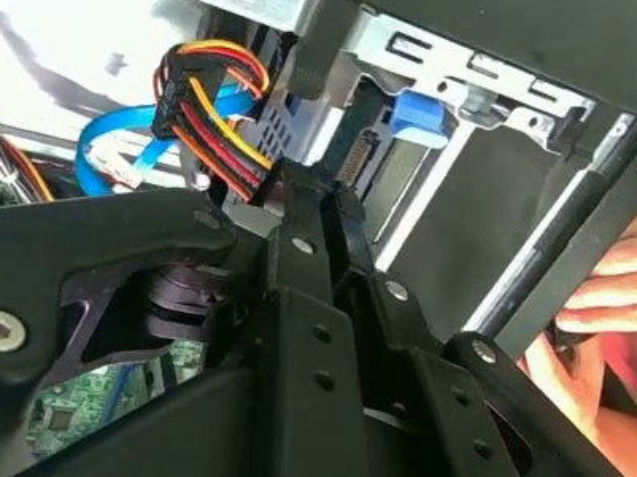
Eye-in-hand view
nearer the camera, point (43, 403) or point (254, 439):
point (254, 439)
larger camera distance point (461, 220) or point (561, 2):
point (461, 220)
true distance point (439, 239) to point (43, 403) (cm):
27.9
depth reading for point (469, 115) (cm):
19.1
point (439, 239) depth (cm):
28.5
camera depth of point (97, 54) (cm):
29.8
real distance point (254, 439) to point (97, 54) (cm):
27.0
